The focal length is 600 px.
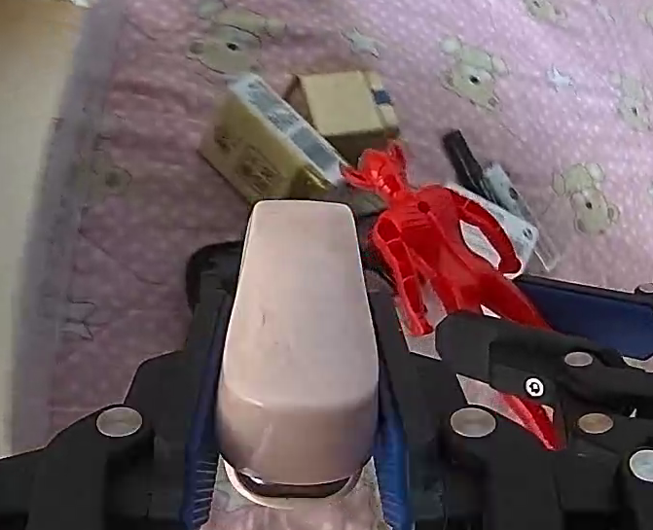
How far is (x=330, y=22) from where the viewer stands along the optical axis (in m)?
0.386

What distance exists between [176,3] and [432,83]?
18.5 centimetres

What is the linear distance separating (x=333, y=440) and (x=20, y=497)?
0.047 meters

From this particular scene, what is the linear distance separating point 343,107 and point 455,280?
173 mm

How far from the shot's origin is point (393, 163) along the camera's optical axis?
0.630 feet

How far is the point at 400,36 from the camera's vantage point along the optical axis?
0.404 metres

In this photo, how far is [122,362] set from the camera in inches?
11.55

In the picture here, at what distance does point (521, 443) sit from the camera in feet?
0.262

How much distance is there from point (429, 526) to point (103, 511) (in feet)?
0.136

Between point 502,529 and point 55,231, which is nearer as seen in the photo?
point 502,529

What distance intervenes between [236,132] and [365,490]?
0.209 meters

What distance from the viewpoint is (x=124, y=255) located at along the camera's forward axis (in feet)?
1.007

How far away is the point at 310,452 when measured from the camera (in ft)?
0.292

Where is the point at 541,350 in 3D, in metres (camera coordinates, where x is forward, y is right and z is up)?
(0.143, 0.053, -0.023)

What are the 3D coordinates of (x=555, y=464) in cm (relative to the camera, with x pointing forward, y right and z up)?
(8.0, 3.3, -3.0)

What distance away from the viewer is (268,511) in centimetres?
29.8

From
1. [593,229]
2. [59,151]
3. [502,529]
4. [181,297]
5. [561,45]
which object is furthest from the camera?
[561,45]

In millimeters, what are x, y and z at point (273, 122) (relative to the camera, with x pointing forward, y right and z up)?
(295, -26, 72)

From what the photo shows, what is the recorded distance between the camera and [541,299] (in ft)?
0.585

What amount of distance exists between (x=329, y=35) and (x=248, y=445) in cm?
33.9

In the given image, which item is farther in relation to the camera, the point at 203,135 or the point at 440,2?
the point at 440,2

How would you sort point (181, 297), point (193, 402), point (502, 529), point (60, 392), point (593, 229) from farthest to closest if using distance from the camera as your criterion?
point (593, 229)
point (181, 297)
point (60, 392)
point (193, 402)
point (502, 529)

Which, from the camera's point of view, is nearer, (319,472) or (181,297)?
(319,472)
